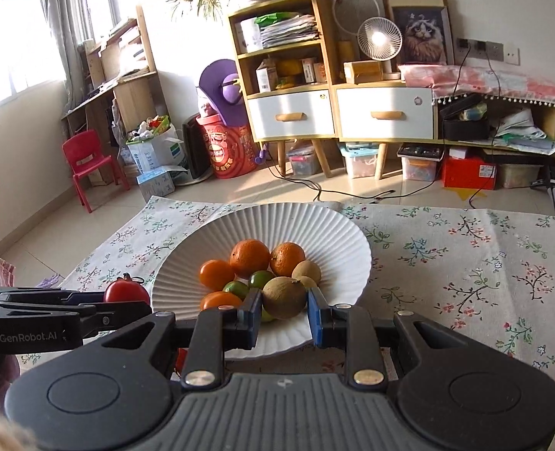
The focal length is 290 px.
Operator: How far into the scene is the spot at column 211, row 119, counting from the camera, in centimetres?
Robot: Its depth is about 129.4 cm.
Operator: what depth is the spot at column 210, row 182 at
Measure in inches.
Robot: About 57.9 in.
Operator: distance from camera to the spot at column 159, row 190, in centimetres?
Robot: Roughly 145.3 cm from the viewpoint.
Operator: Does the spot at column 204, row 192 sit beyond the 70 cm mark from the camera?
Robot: Yes.
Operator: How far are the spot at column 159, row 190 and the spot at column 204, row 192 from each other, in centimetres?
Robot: They're about 28.7 cm apart.
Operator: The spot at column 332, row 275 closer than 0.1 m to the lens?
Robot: No.
